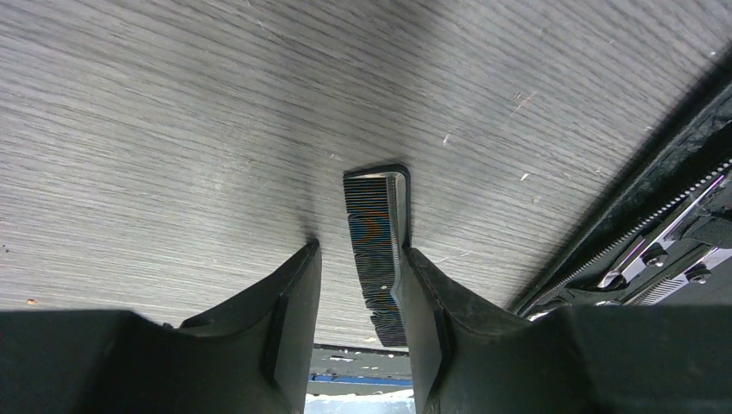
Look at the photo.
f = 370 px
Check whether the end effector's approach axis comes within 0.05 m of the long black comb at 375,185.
Yes.
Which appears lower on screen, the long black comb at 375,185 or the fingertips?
The fingertips.
